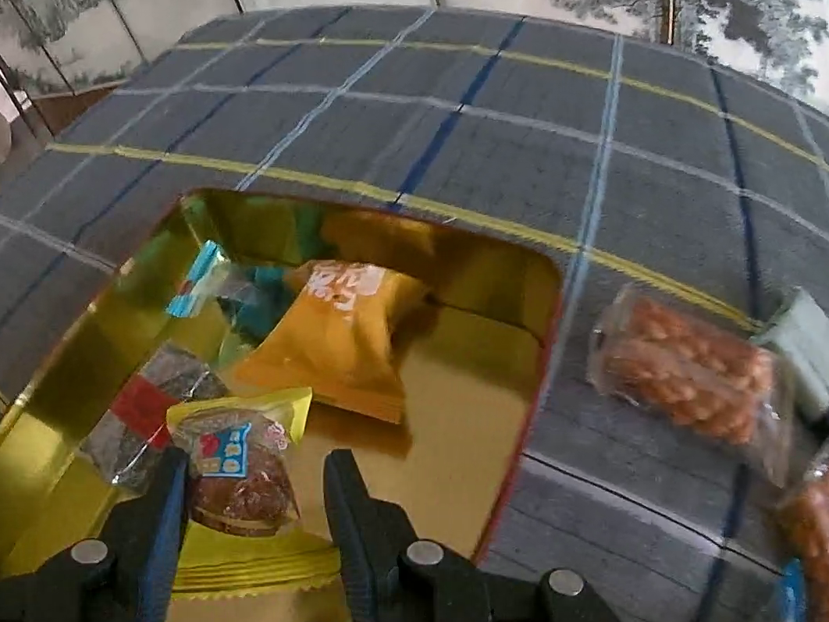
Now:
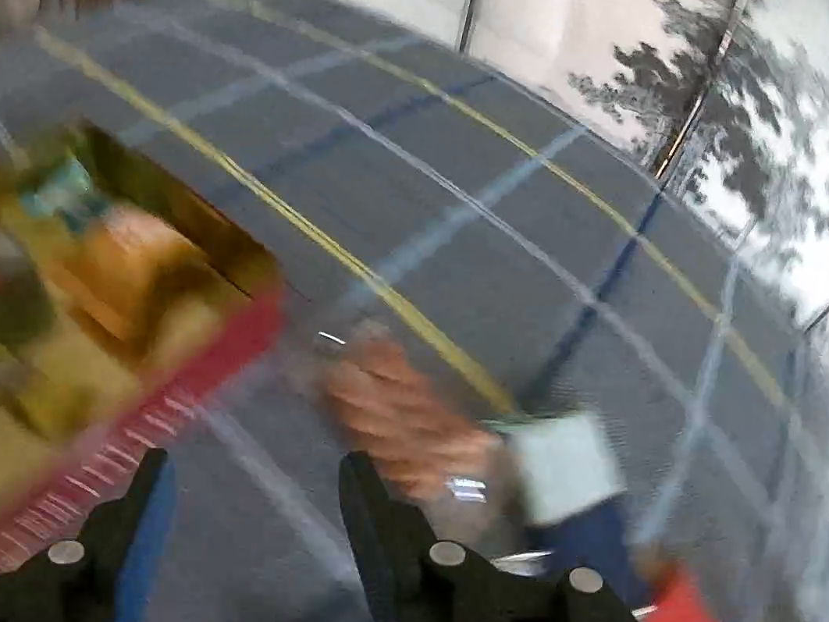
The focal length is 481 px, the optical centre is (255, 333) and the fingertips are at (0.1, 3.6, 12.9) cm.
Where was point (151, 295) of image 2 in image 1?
[392, 356]
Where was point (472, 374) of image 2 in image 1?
[707, 302]
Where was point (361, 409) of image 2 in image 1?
[670, 379]
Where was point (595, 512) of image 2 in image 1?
out of view
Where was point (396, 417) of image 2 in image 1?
[699, 371]
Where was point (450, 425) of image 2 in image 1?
[730, 358]
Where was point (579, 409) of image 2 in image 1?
[797, 292]
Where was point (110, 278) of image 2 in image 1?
[336, 351]
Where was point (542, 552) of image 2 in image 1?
out of view
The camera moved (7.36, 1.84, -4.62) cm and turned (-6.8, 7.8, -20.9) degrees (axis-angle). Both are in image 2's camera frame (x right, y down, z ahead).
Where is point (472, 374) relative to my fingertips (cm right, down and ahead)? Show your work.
In image 1: (707, 302)
Lens distortion: too large to triangulate
Depth by eye ≈ 22.1 cm
Right of the camera ≈ 10.8 cm
Down from the camera ≈ 2.0 cm
Offset = (right, down, depth) − fingertips = (10.8, 2.0, 22.1) − (0.1, 3.6, 12.9) = (10.7, -1.6, 9.2) cm
Would closing now pinch that exact spot? no
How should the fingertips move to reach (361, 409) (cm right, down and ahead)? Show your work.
In image 1: (670, 379)
Lens distortion: too large to triangulate
Depth by eye ≈ 19.5 cm
Right of the camera ≈ 4.4 cm
Down from the camera ≈ 3.2 cm
Offset = (right, down, depth) − fingertips = (4.4, 3.2, 19.5) − (0.1, 3.6, 12.9) = (4.3, -0.4, 6.6) cm
Would closing now pinch that exact spot? no
